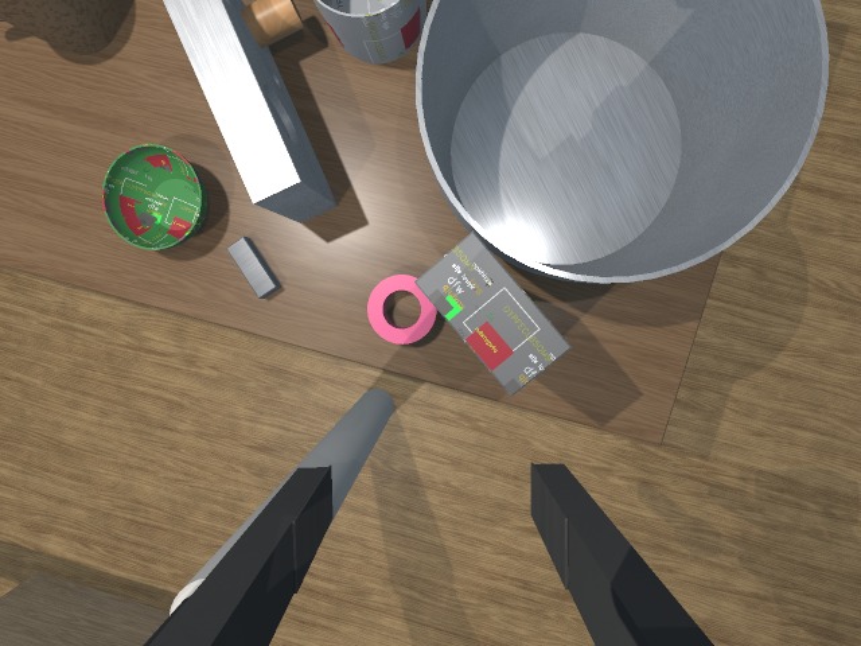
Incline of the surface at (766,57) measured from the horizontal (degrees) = 87
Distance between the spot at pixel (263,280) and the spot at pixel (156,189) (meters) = 0.127
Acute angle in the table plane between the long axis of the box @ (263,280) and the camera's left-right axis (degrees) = 57
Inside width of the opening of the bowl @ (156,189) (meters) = 0.080
